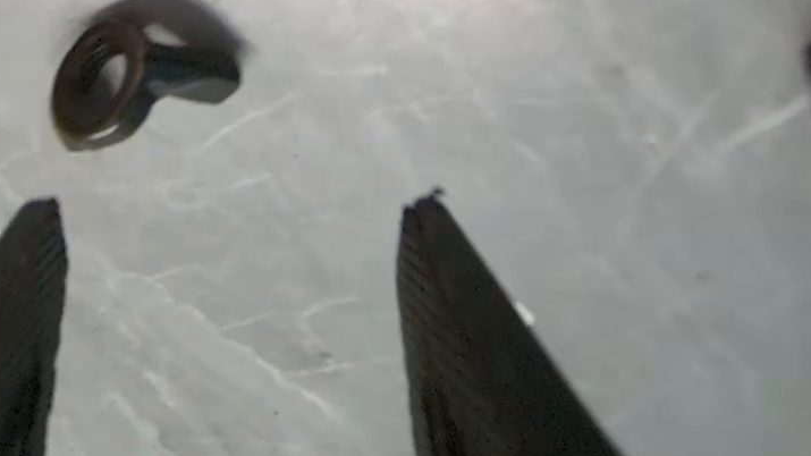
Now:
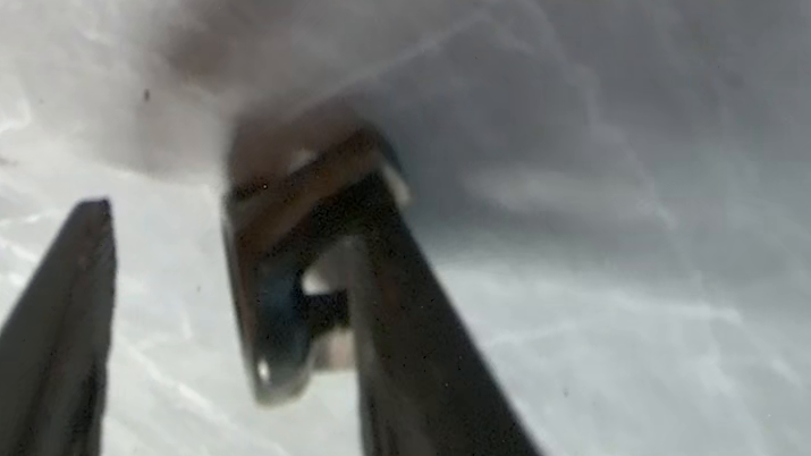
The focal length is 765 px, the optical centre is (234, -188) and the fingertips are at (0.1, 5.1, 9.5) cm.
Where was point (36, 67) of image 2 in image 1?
out of view
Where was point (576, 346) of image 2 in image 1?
[298, 113]
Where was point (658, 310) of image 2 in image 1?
[342, 74]
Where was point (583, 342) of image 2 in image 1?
[301, 108]
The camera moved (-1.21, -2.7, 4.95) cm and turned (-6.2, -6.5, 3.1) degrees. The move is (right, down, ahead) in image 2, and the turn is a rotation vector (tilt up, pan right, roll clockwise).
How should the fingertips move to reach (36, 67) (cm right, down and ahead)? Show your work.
Same point in image 1: out of view, so can't triangulate
Estimated depth ~ 9.9 cm
Right of the camera ~ -2.6 cm
Down from the camera ~ 3.1 cm
From the fingertips = (right, down, depth) - fingertips = (-2.6, 3.1, 9.9) - (0.1, 5.1, 9.5) = (-2.7, -2.0, 0.4) cm
Between the fingers? maybe
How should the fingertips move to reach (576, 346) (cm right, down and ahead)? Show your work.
Same point in image 1: (298, 113)
Lens distortion: small
Without the rotation = (298, 113) rotated by (6.2, 6.5, -3.1) degrees = (397, 19)
Disparity in y = 19 - 346 = -327 px
Pixels from centre = 19 - (-188) = 207 px
Depth = (focal length * move down - pixels from centre * move ahead) / disparity = (765 * (-2.7) - 207 * 4.95) / (-327) = (-2065.5 - 1024.65) / (-327) = -3090.15 / (-327) = 9.5 cm
Right of the camera ~ 4.2 cm
Down from the camera ~ 6.2 cm
From the fingertips = (right, down, depth) - fingertips = (4.2, 6.2, 9.5) - (0.1, 5.1, 9.5) = (4.1, 1.1, 0.0) cm
Between the fingers? maybe
